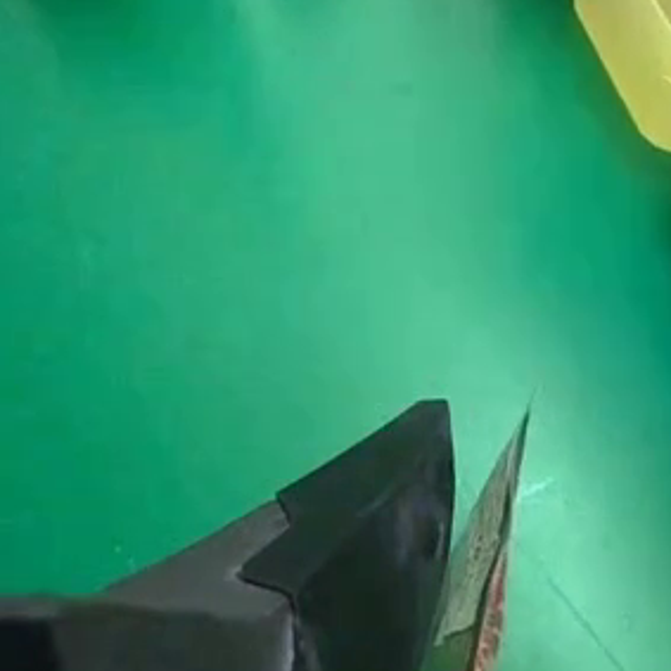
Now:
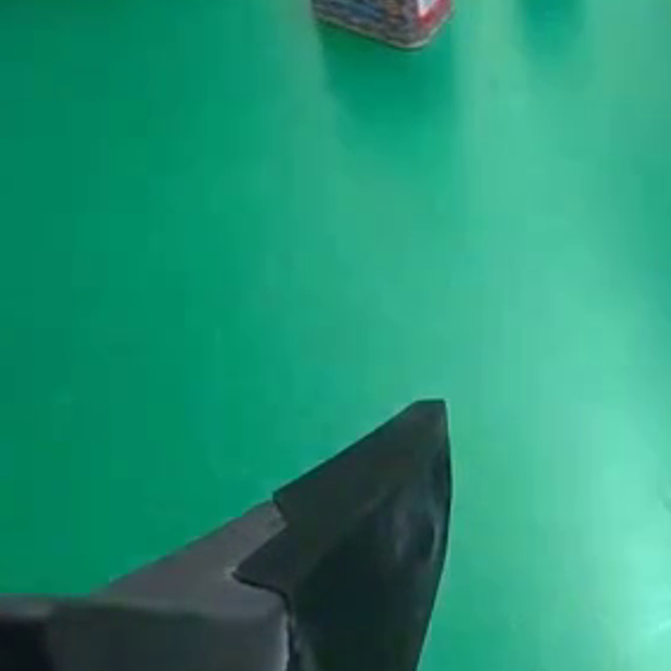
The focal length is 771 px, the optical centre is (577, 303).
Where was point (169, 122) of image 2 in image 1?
out of view
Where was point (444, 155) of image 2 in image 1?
[173, 98]
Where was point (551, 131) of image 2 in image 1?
[292, 62]
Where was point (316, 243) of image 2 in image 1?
[29, 207]
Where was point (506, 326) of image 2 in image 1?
[256, 272]
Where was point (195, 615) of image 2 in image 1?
on the gripper
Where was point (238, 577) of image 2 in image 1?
on the gripper
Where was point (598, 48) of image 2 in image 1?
out of view
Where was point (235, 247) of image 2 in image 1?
out of view
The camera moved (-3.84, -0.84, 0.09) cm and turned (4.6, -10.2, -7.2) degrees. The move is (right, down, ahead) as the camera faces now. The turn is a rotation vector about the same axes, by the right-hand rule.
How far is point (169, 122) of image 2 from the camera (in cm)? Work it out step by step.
Same point in image 1: out of view, so can't triangulate
Depth ≈ 34.4 cm
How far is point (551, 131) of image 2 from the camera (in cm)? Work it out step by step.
Same point in image 1: (292, 62)
Lens distortion: small
With the camera's turn undone = (292, 62) rotated by (-4.6, 10.2, 7.2) degrees = (470, 114)
Disparity in x = 470 − 551 = -81 px
Pixels from centre = 470 − 577 = -107 px
Depth = (focal length × move right − pixels from centre × move ahead) ÷ disparity = (771 × (-3.84) − (-107) × 0.09) ÷ (-81) = (-2960.64 − (-9.63)) ÷ (-81) = -2951.01 ÷ (-81) = 36.4 cm
